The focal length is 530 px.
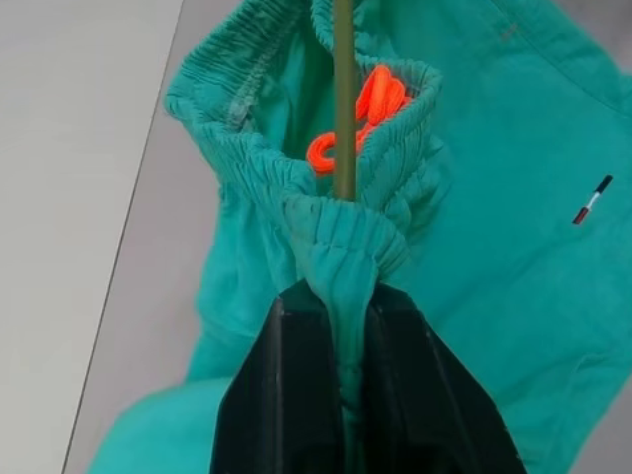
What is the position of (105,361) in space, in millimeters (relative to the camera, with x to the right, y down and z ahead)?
(-125, 75, 300)

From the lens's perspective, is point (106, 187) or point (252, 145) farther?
point (106, 187)

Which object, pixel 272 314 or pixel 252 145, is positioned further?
pixel 252 145

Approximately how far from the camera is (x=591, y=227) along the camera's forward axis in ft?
0.94

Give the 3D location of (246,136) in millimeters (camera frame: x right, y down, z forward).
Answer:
(-16, -22, 117)

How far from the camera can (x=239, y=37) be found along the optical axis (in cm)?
14.7

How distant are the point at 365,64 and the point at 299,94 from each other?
0.03 m

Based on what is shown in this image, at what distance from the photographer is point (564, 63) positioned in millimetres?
318

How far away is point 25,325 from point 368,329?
321 mm

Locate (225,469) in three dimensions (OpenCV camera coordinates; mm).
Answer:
(-11, 27, 59)

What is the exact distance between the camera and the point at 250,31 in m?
0.15

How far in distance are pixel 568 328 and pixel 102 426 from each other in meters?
0.25

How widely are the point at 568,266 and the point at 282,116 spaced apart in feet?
0.64

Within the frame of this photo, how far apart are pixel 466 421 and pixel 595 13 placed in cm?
40.3

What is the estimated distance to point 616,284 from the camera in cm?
26.8

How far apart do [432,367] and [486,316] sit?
0.21 metres

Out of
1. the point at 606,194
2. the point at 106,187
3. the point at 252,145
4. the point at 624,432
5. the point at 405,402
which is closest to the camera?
the point at 405,402

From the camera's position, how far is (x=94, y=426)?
0.915 ft

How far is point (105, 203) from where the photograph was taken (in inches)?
14.52

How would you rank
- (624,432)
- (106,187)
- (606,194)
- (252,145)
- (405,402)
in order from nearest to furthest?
(405,402) → (252,145) → (624,432) → (606,194) → (106,187)

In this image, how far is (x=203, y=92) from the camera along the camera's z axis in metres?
0.14

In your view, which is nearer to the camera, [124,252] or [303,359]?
[303,359]

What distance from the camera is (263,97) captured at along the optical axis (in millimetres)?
151
